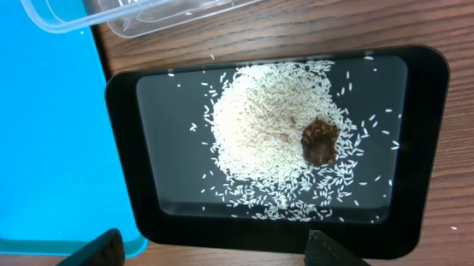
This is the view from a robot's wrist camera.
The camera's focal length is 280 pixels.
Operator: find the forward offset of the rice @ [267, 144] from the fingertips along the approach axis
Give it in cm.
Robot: 17.3 cm
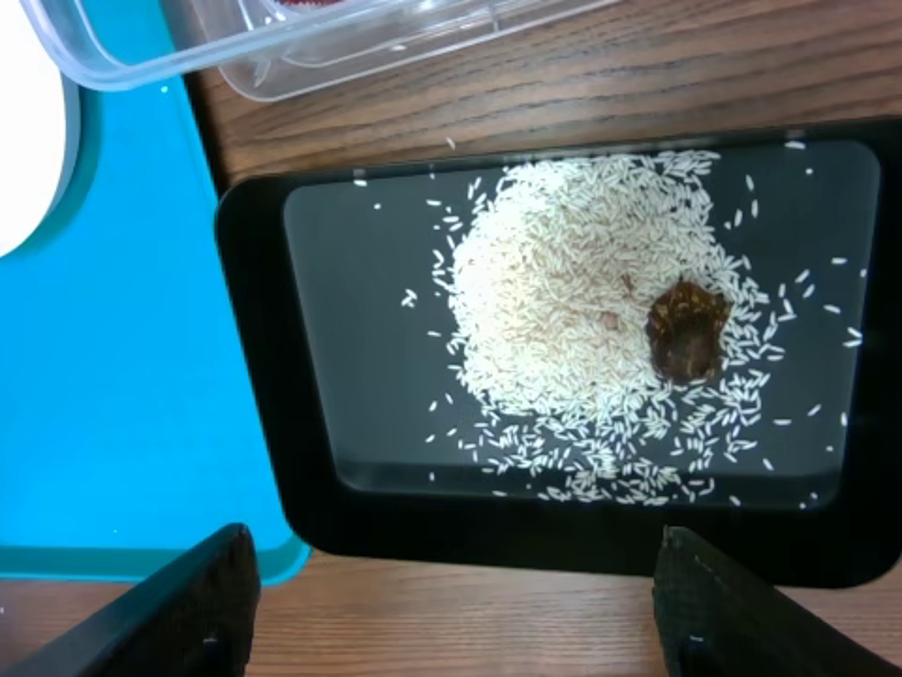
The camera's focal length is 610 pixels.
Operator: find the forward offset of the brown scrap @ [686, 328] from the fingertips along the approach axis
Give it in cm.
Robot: 15.3 cm
